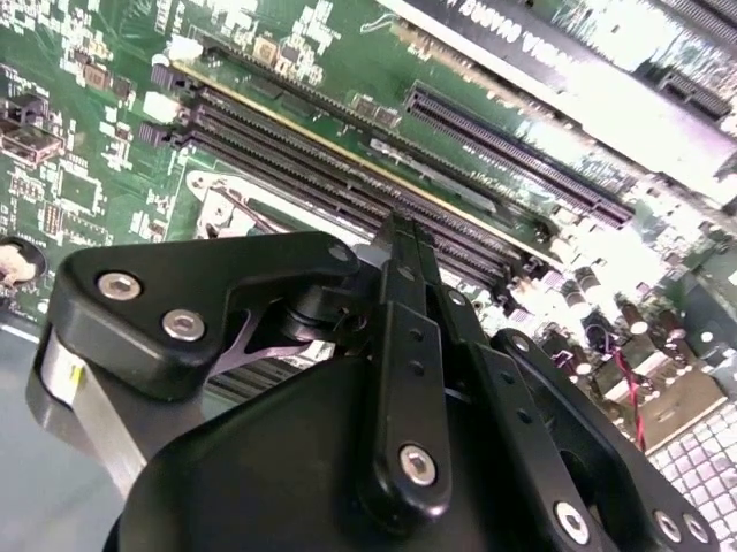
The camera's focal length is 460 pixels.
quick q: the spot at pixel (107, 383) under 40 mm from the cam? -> Nope.
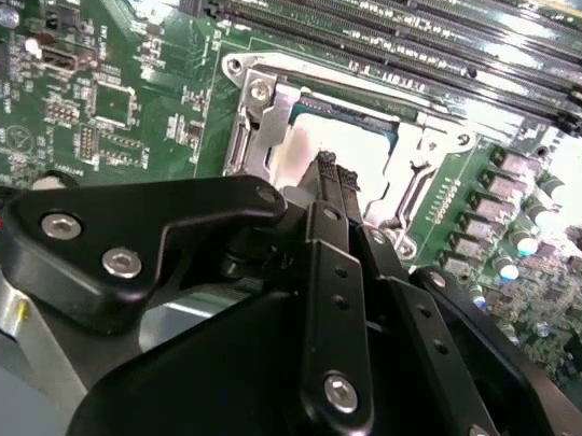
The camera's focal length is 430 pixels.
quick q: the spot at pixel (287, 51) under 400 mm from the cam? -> Yep.
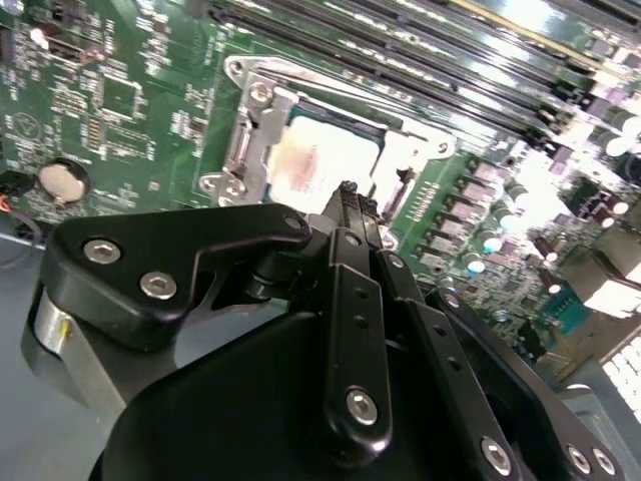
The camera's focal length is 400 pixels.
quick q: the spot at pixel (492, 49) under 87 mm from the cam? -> Nope.
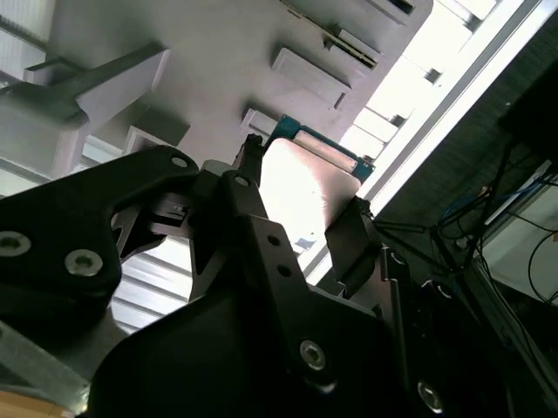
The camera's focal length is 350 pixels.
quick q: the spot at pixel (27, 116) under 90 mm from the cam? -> Nope.
